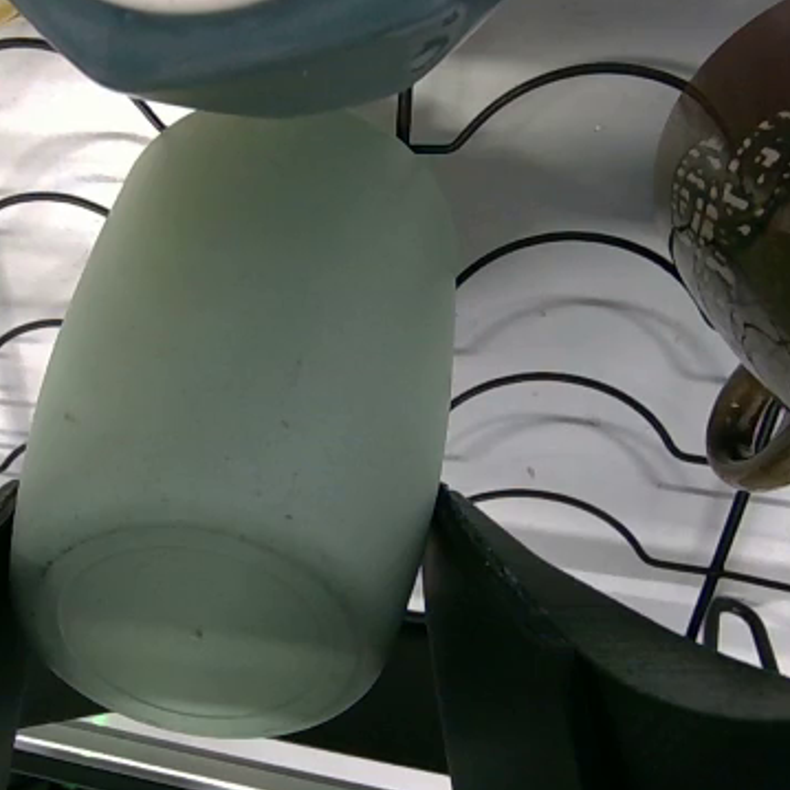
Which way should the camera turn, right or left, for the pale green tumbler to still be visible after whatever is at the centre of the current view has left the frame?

left

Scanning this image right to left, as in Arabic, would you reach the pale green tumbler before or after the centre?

after

